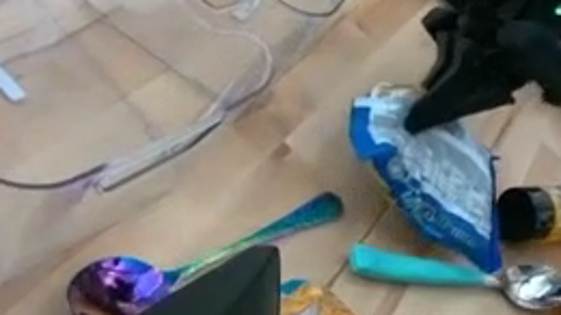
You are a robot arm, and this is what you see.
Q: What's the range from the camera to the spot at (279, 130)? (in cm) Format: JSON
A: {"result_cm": 50.4}
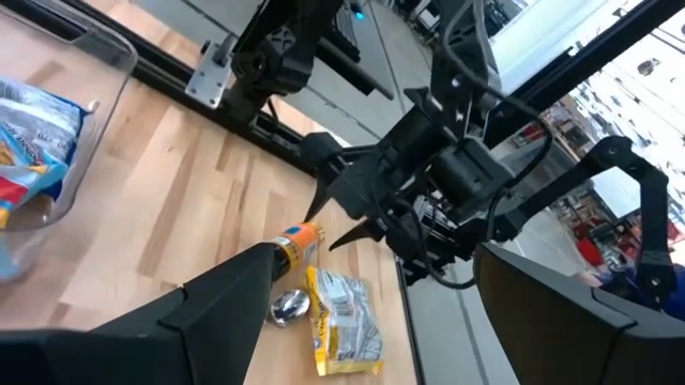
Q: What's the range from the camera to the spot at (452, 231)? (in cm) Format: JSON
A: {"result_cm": 86.1}
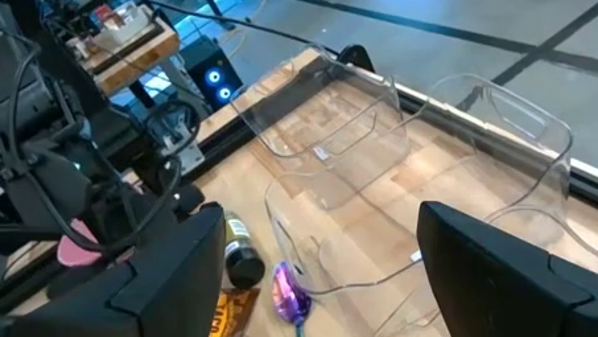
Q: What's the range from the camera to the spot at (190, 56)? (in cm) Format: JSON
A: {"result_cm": 250.9}
